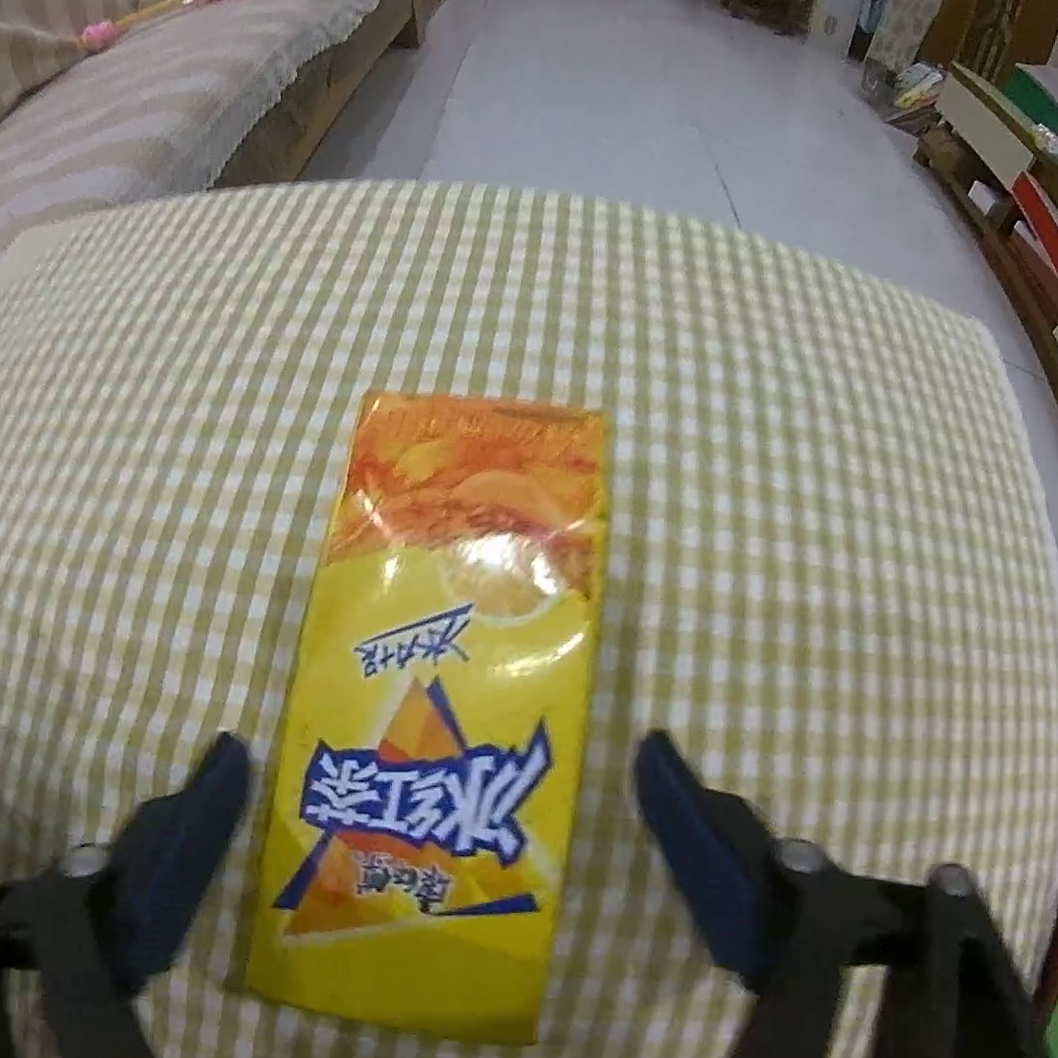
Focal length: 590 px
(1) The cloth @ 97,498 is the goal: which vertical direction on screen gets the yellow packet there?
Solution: up
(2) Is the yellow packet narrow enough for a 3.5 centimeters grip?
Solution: no
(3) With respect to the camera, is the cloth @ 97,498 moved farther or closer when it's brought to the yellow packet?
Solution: closer
